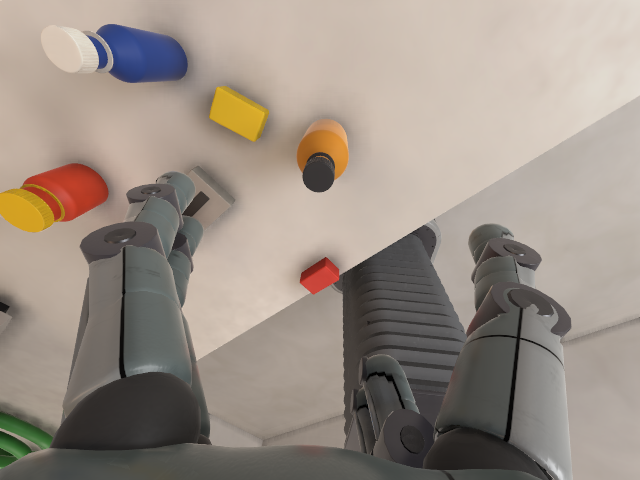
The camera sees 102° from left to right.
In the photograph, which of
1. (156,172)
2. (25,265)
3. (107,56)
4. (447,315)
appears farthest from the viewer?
(447,315)

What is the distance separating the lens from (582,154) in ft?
3.66

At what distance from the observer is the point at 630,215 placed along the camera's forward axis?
49.16 inches

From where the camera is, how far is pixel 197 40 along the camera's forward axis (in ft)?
0.96

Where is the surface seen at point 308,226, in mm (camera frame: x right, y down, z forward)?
(-18, -22, 415)

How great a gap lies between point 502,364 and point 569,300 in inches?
83.43

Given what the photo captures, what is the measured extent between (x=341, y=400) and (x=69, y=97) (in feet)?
8.77

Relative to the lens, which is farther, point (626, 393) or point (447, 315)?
point (626, 393)

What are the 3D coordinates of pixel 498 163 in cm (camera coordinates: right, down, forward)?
(23.6, -10.1, 34.3)

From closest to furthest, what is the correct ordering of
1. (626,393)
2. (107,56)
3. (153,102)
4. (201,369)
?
(107,56) → (153,102) → (626,393) → (201,369)

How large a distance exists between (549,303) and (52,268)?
0.72 meters

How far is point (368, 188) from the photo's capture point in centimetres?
37.4

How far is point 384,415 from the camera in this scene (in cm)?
8.1

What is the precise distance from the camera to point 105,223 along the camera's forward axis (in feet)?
1.43

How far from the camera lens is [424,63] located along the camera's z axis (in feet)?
0.95

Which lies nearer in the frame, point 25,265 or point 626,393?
point 25,265

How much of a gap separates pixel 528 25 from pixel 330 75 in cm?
20.8

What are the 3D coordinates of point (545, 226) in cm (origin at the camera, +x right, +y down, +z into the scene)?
(113.7, -6.8, 130.8)

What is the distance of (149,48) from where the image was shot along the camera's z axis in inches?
9.51

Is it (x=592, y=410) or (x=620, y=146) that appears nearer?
(x=620, y=146)

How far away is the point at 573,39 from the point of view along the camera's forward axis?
0.27 m

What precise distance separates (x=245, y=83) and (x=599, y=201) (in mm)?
1673

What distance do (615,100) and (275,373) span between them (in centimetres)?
240.8
